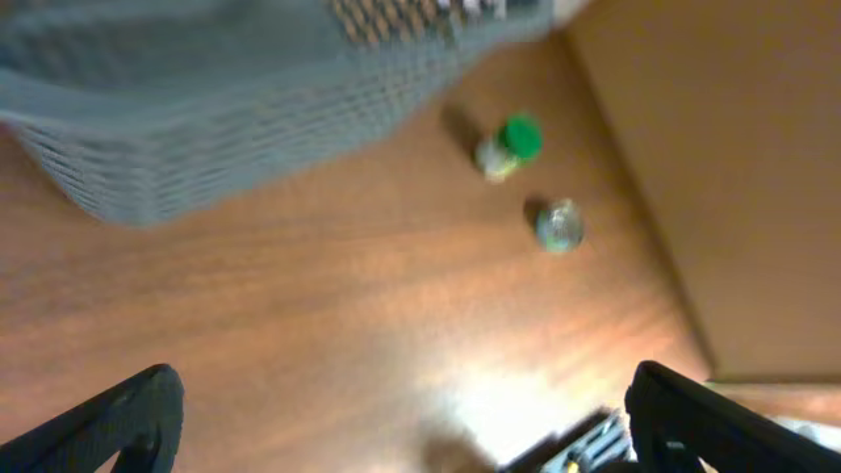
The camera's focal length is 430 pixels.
**Question:** how far till the fingertips are even with the basket at pixel (176, 99)
Use a full sentence.
**Answer:** Counting only the direction the gripper points, the basket at pixel (176, 99) is ahead of the jaw tips by 12.1 centimetres.

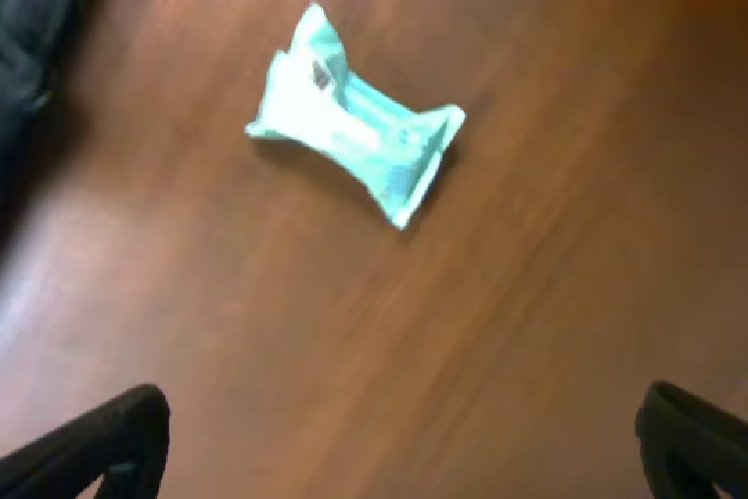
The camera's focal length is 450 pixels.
**Question:** how far till the fingertips are even with the teal packet at pixel (326, 111)
Use a full sentence.
**Answer:** Counting only the direction the gripper points, the teal packet at pixel (326, 111) is ahead of the jaw tips by 18.7 centimetres.

